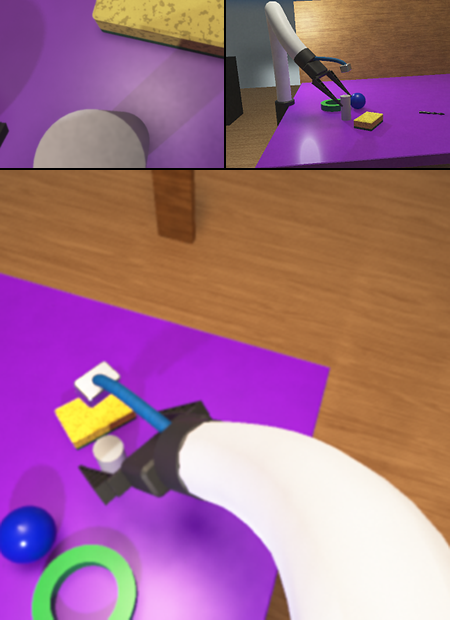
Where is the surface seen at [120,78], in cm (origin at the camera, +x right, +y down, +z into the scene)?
(0.6, -0.3, 17.4)

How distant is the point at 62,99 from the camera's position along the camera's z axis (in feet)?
0.586

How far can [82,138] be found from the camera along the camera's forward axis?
8.8 cm

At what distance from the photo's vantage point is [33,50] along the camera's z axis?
185 mm

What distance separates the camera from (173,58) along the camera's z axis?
17.0cm

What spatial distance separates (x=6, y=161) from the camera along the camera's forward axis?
180 mm

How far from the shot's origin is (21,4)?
7.51 inches

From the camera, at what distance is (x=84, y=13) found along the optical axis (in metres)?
0.183

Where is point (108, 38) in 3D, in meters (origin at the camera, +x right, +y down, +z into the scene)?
(-0.002, -0.030, 0.179)

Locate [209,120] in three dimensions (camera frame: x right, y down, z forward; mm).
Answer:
(61, 23, 163)

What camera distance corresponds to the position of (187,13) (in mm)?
144

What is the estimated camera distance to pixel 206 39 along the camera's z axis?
0.141 m
